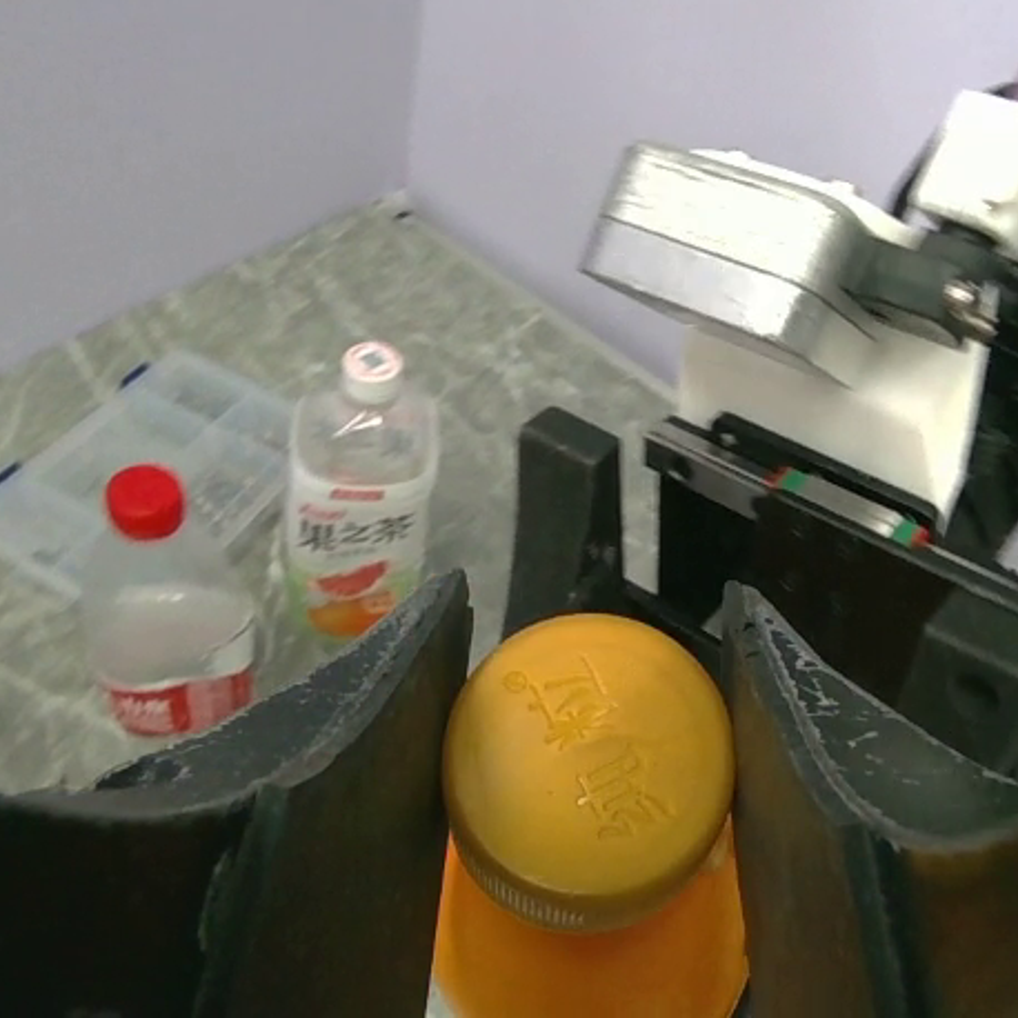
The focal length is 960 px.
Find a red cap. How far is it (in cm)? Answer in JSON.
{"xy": [143, 490], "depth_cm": 41.3}
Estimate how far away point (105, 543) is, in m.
0.438
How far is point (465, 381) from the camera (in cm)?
83.3
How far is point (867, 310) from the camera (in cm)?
15.2
